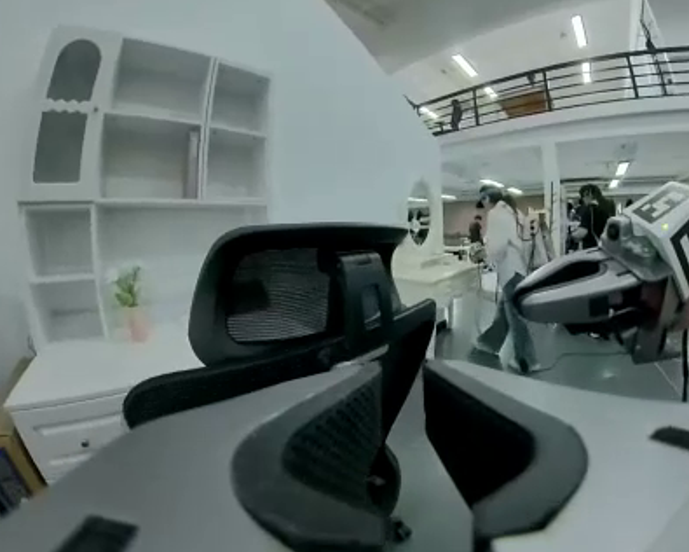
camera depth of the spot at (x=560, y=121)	2.6 meters
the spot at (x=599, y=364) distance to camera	1.6 meters
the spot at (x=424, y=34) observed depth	4.2 meters
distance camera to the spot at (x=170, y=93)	0.9 meters
